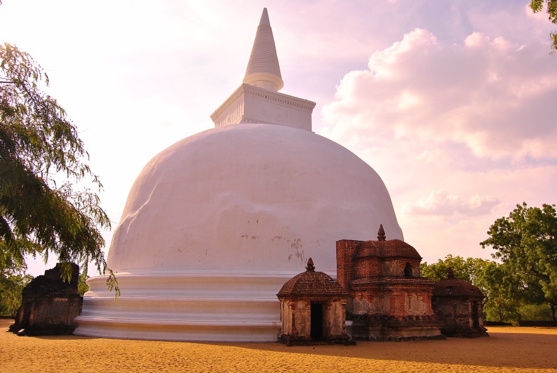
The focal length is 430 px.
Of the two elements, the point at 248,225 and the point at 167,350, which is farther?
the point at 248,225

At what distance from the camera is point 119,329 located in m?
13.1

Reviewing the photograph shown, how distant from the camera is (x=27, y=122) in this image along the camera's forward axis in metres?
6.81

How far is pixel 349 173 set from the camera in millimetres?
16641

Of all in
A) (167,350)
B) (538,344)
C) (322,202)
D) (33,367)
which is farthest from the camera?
(322,202)

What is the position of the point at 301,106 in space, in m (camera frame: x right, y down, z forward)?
(1.31, -4.65, 24.80)

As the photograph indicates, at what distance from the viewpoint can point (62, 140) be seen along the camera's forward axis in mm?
7016

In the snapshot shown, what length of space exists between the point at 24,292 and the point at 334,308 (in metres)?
10.6

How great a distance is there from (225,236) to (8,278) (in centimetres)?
713

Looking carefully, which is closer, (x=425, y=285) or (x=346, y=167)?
(x=425, y=285)

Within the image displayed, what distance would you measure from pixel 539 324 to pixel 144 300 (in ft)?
69.2

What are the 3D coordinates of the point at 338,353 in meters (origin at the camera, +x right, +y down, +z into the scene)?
(1.40, 3.89, 9.95)

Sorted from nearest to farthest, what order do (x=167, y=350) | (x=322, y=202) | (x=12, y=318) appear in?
(x=167, y=350) < (x=322, y=202) < (x=12, y=318)

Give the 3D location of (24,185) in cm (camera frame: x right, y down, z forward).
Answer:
(-390, -2, 653)

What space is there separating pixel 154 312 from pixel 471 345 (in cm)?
926

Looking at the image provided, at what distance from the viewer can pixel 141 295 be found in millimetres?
13773

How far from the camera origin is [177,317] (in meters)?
12.8

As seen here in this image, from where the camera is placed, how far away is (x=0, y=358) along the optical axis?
30.5ft

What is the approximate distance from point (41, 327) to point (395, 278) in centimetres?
1153

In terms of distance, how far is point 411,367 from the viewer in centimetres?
812

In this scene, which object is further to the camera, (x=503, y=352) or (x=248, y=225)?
(x=248, y=225)

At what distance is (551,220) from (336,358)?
735 inches

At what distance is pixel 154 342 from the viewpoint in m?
11.8
